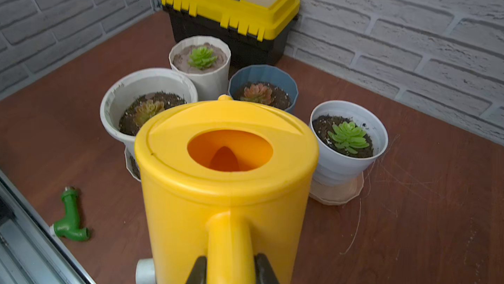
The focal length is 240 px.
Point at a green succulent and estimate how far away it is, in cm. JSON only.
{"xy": [348, 139], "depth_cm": 41.4}
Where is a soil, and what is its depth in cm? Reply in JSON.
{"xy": [322, 124], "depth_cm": 44.9}
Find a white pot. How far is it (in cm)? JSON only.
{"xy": [210, 82], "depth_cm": 51.0}
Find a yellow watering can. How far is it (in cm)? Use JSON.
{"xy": [214, 195], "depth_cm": 8.1}
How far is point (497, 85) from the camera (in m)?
0.519
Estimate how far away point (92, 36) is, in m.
0.831
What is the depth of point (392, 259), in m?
0.397
